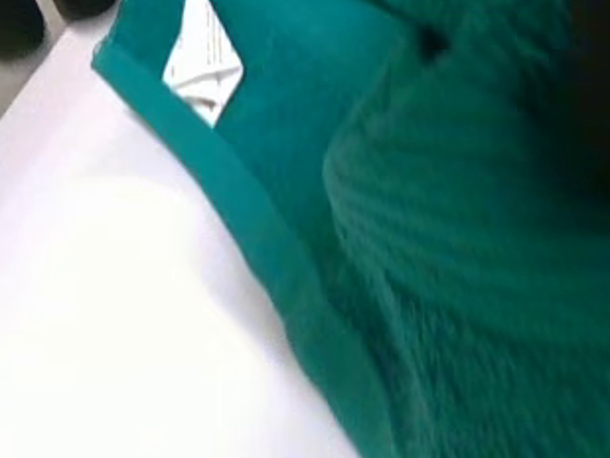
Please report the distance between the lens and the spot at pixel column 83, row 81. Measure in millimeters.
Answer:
494
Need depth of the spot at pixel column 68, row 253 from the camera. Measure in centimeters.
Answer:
35.7
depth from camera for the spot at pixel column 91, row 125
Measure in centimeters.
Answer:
43.5
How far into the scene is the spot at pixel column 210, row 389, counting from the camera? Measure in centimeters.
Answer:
23.3
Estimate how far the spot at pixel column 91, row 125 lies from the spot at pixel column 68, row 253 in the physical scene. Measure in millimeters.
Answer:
106
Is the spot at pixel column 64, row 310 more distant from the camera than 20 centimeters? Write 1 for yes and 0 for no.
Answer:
1
